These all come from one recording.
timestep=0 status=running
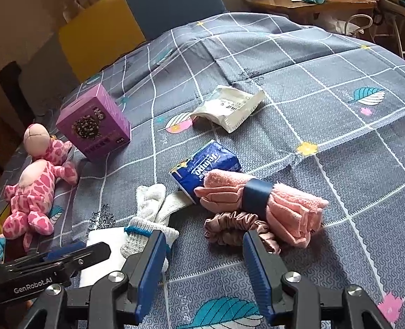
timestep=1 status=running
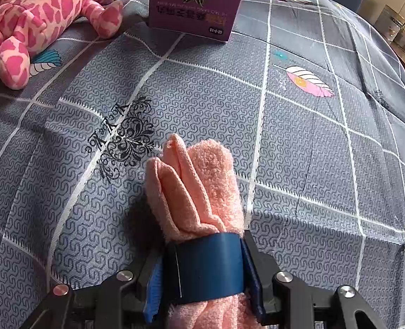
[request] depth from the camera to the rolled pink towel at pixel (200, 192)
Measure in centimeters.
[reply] 9.2
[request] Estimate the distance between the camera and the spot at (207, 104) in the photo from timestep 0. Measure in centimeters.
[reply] 34.3
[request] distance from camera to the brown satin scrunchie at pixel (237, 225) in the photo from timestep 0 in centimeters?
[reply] 19.0
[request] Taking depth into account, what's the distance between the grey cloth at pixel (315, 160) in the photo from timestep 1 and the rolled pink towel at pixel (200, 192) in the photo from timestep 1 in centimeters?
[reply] 12.2
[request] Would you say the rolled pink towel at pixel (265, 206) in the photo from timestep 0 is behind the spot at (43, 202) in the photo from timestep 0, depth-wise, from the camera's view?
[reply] No
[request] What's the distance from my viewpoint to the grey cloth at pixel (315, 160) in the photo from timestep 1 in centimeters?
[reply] 16.6
